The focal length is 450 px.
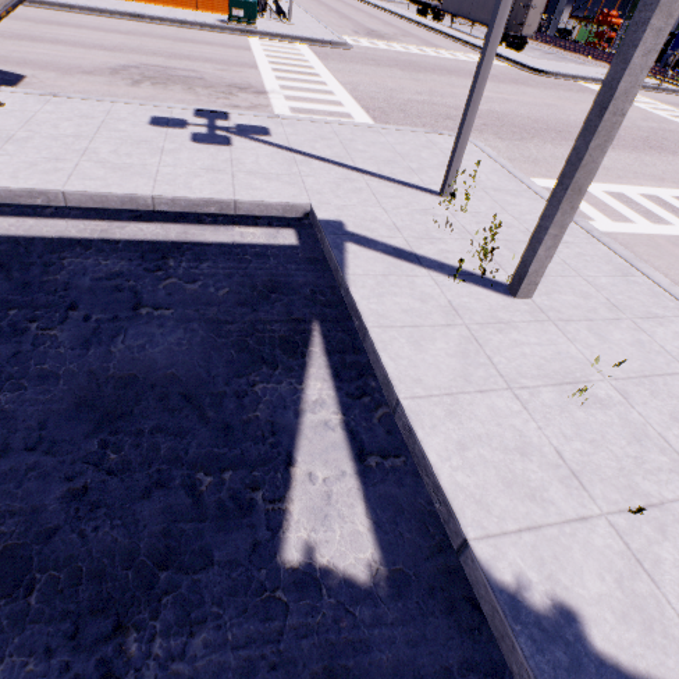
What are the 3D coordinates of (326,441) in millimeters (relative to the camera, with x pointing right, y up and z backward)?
(-147, -1126, -4748)

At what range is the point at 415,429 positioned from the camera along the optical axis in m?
4.00

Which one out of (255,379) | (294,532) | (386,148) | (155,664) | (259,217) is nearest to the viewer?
(155,664)

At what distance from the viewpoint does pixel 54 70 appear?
12978mm

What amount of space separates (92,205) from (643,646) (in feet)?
26.8

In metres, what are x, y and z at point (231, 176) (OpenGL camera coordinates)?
(-1.92, 2.85, -8.08)

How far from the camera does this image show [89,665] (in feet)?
9.81

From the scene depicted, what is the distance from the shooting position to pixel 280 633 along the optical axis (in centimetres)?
333

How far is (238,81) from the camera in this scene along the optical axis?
1518 centimetres

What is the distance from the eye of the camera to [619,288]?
6.81m

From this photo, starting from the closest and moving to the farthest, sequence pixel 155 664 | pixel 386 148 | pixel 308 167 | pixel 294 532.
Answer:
pixel 155 664, pixel 294 532, pixel 308 167, pixel 386 148

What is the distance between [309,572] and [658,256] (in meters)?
8.80

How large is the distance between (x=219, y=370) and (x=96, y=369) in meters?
1.35

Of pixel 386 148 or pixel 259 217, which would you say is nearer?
pixel 259 217

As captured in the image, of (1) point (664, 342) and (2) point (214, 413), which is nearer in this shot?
(2) point (214, 413)

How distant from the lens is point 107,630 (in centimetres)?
316

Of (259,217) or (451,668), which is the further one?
(259,217)

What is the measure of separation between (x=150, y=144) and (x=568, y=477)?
8.91 metres

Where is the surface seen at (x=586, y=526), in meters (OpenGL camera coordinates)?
(1.95, -1.49, -3.46)

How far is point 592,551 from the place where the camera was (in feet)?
10.8

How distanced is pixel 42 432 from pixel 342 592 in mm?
3284

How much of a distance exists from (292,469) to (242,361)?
5.30ft

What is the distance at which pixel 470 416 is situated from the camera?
423cm
